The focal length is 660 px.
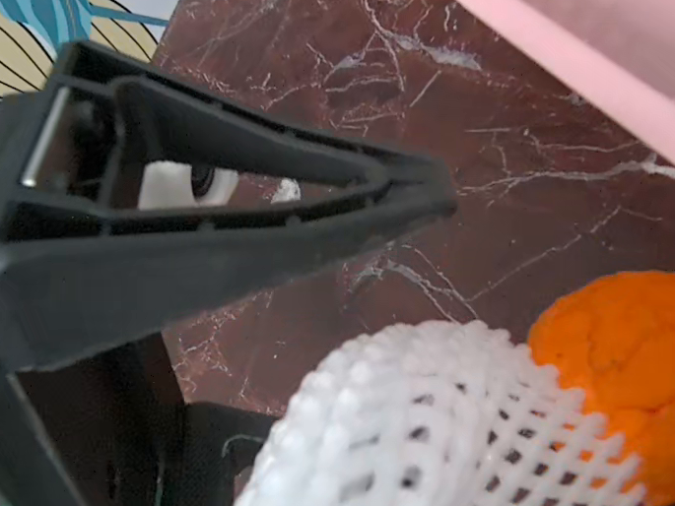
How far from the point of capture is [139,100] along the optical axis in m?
0.129

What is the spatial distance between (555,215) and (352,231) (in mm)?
185

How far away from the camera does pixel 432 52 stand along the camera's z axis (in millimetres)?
351

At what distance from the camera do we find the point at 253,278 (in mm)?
106

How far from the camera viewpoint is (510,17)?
0.216 m

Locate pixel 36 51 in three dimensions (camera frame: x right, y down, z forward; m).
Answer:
(-0.249, -0.154, 0.551)

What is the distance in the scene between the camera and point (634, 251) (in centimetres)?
25.0

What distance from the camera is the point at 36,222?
0.318 feet

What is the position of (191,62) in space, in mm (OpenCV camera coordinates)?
(-110, -131, 500)

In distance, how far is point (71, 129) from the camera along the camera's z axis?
11.6 centimetres

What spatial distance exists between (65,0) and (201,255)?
0.538 meters

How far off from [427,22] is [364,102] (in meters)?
0.050

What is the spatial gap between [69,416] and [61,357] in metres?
0.026

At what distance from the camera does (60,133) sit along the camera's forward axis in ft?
0.368

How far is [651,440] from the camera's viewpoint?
176 mm

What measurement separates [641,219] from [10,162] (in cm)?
22.2

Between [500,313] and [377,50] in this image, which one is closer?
[500,313]

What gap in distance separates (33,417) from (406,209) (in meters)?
0.069

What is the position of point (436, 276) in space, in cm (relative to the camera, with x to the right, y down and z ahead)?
(4.3, 1.0, 29.9)
